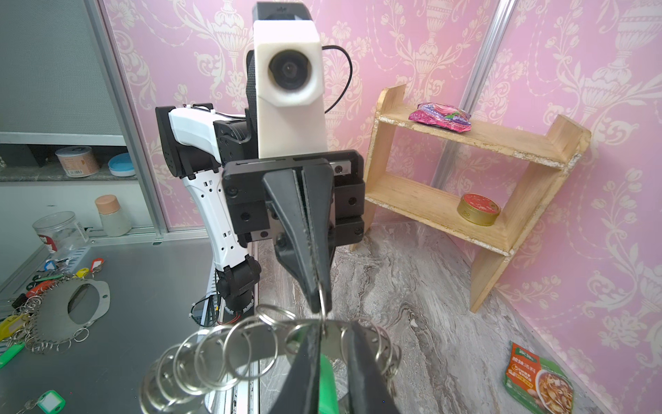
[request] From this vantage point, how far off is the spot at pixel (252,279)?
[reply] ~52.3 cm
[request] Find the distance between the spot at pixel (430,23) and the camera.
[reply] ~66.0 cm
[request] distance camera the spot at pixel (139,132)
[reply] ~61.6 cm
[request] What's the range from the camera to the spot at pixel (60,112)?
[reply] ~60.1 cm
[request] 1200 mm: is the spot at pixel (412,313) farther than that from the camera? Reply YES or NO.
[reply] NO
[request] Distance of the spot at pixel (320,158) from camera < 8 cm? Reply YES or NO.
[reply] NO
